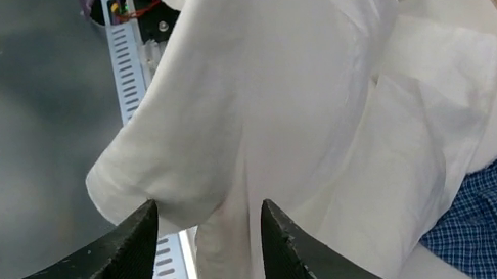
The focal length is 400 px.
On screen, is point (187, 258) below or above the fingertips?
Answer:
Below
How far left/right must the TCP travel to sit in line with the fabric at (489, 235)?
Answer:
Right by 25.7 cm
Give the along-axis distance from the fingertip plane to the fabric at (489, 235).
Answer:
9.6 cm
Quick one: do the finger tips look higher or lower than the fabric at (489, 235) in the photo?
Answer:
Higher
